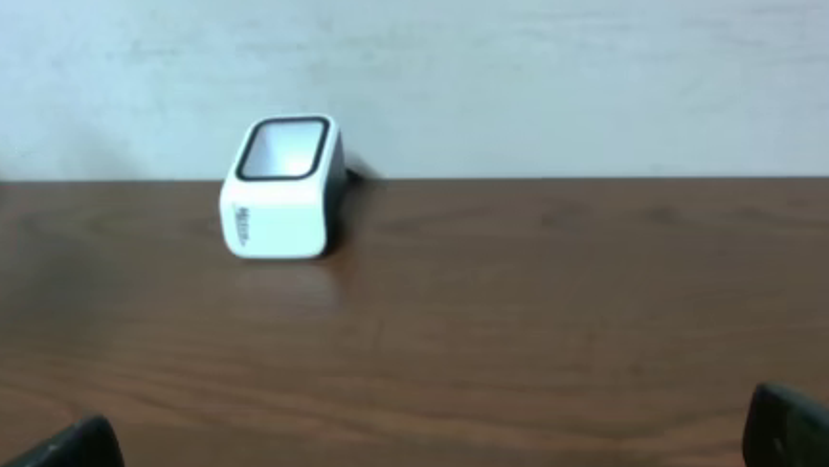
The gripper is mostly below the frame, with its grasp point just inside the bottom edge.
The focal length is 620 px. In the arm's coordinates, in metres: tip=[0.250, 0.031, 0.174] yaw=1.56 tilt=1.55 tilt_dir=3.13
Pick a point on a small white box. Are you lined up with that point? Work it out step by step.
Small white box: at (286, 182)
Spot straight below the gripper: below the image
Error right in the image ≈ -0.113 m
Error up in the image ≈ 0.396 m
Image right, in the arm's axes = (cos(yaw), sin(yaw)) = (cos(1.56), sin(1.56)) = (0.011, 1.000)
Image up, in the arm's axes = (-sin(yaw), cos(yaw)) = (-1.000, 0.011)
Move = error right × image right + error up × image up = -0.113 × (0.011, 1.000) + 0.396 × (-1.000, 0.011) = (-0.397, -0.109) m
Target = tip + move = (0.250, 0.031) + (-0.397, -0.109) = (-0.147, -0.078) m
Distance to move = √((-0.397)² + (-0.109)²) = 0.412 m
Lined up (within 0.02 m)? 0.412 ≥ 0.02, so no
